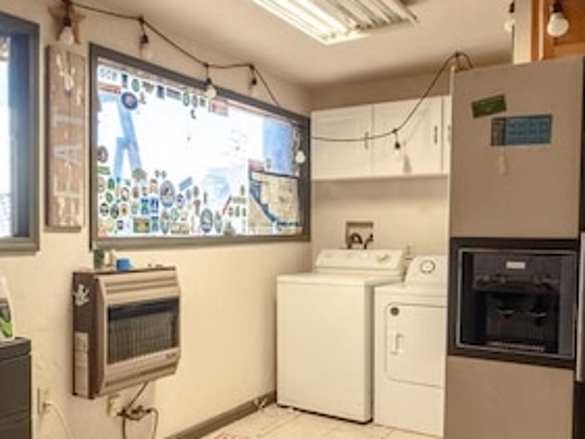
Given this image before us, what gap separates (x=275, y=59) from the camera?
4.22m

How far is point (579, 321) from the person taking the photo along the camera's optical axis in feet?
6.82

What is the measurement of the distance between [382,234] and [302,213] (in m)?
0.62

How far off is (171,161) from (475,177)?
1.87 m

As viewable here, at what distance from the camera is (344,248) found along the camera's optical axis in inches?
200

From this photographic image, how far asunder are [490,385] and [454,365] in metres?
0.12

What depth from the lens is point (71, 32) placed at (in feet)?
8.59

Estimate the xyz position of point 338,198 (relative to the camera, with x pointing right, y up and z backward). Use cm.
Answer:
(32, 16, -515)

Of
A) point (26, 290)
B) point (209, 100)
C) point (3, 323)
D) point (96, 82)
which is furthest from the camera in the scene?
point (209, 100)

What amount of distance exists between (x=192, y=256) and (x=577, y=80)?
215 centimetres

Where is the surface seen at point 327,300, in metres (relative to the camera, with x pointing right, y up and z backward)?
(0.20, -0.55, -4.28)

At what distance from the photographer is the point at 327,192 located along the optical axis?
518cm

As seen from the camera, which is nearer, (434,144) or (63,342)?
(63,342)

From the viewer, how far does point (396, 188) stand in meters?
4.95

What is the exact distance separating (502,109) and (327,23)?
1340 millimetres

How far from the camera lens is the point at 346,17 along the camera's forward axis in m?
3.23

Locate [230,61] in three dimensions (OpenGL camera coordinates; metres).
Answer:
(-0.43, 1.03, -4.05)

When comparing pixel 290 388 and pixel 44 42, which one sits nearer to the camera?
pixel 44 42

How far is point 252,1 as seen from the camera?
2912 millimetres

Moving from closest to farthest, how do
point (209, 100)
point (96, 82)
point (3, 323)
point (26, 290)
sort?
point (3, 323), point (26, 290), point (96, 82), point (209, 100)

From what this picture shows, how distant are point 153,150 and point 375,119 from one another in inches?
77.1

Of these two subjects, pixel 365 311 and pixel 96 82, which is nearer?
pixel 96 82

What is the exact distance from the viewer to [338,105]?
514 centimetres
